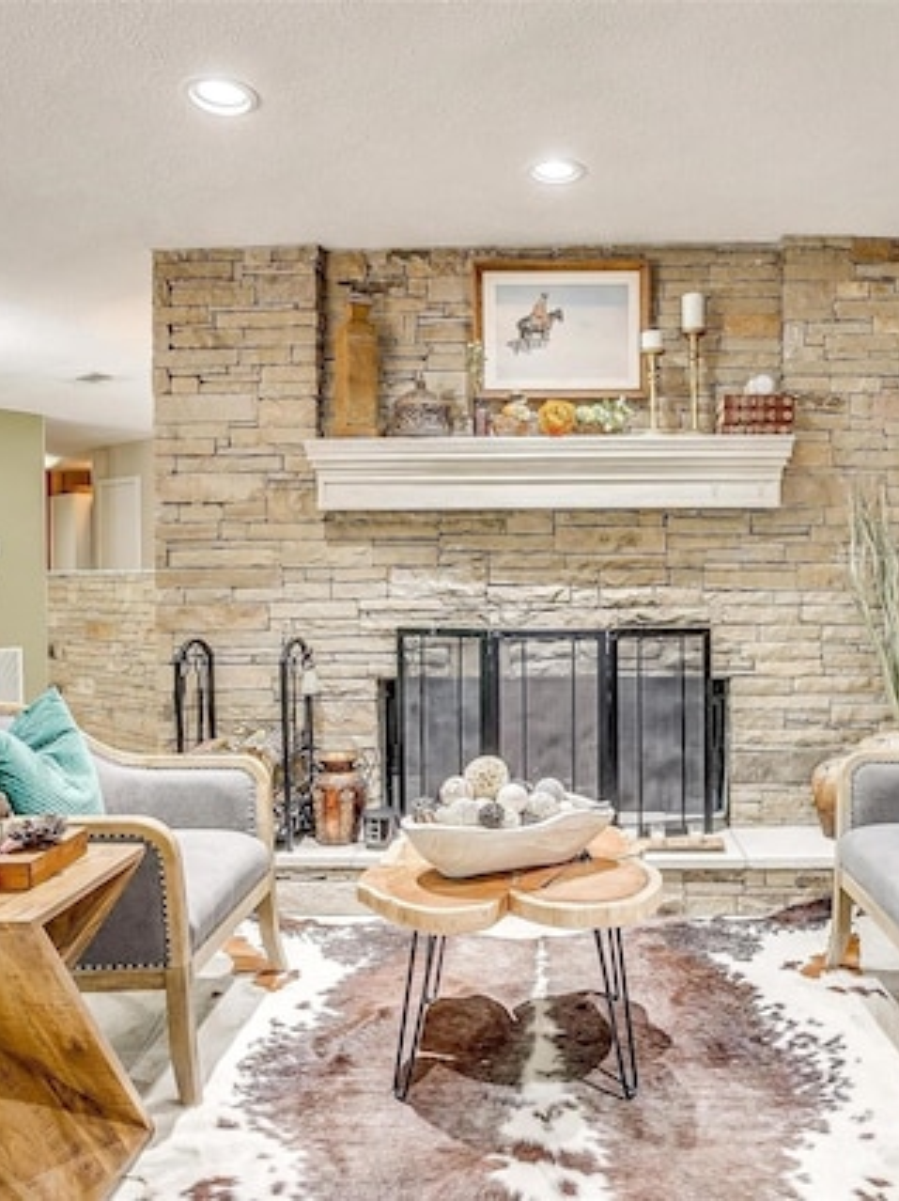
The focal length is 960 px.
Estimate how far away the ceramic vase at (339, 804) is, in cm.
340.0
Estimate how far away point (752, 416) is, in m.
3.486
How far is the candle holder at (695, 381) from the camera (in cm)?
361.1
